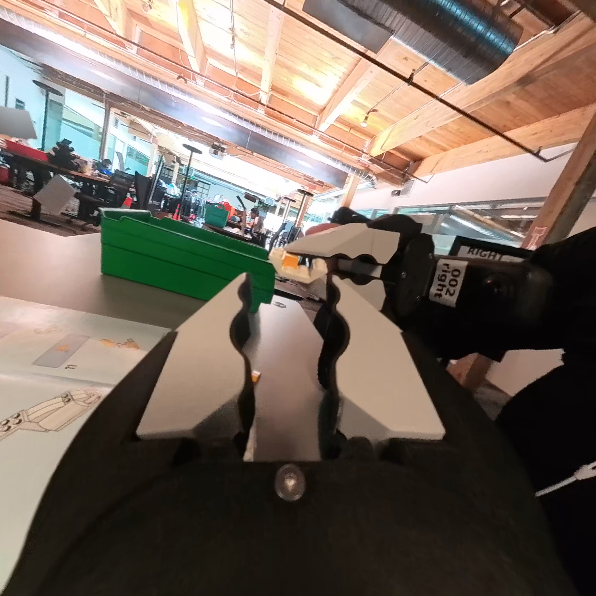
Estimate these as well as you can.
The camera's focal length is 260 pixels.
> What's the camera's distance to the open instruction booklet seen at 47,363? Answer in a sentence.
The open instruction booklet seen at 47,363 lies at roughly 20.3 centimeters from the camera.
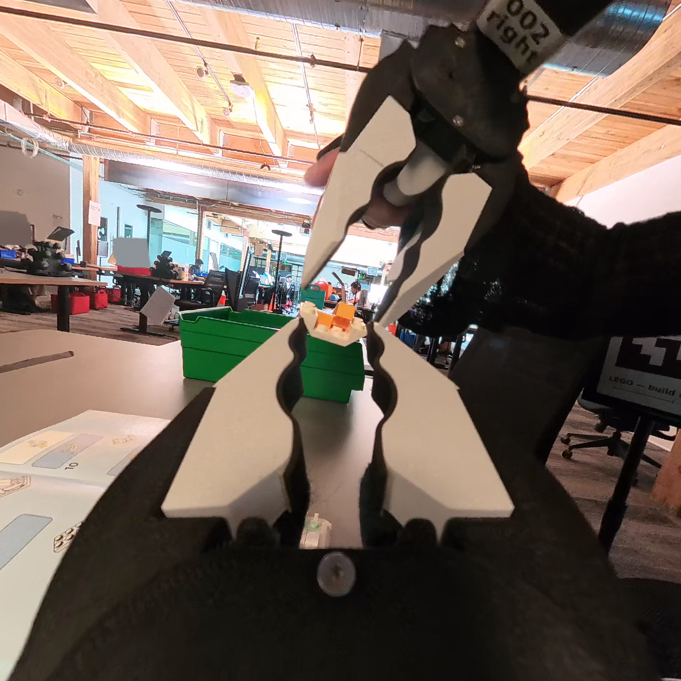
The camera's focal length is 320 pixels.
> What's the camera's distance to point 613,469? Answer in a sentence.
Point 613,469 lies at roughly 236.0 centimeters from the camera.
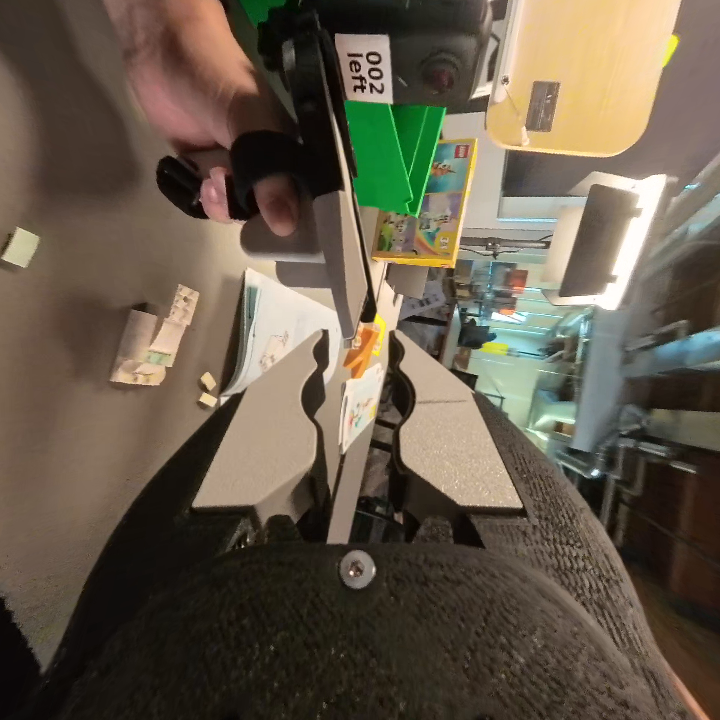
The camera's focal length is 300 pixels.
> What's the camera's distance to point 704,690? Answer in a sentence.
Point 704,690 lies at roughly 216.1 centimeters from the camera.
